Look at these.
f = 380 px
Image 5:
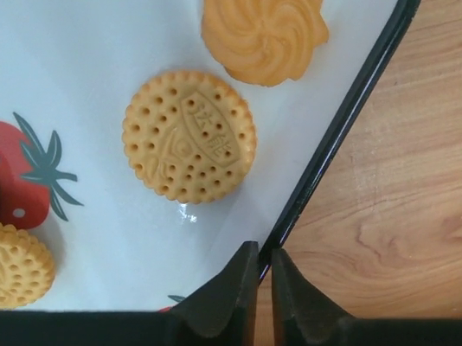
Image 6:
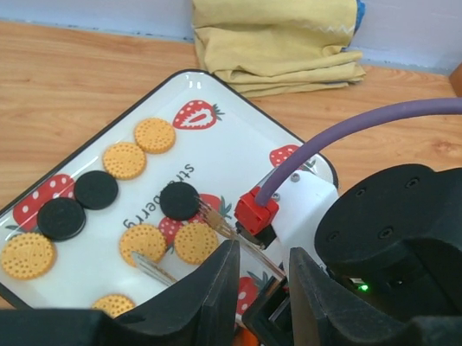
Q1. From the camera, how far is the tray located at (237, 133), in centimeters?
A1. 49.3 centimeters.

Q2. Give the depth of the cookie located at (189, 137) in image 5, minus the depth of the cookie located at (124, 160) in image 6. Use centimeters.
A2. -30.1 centimeters.

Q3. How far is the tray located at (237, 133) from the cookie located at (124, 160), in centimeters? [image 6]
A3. 14.7 centimeters.

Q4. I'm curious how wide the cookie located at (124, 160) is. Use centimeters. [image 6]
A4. 4.9 centimeters.

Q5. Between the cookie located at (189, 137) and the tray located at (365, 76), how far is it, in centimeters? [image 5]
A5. 6.6 centimeters.

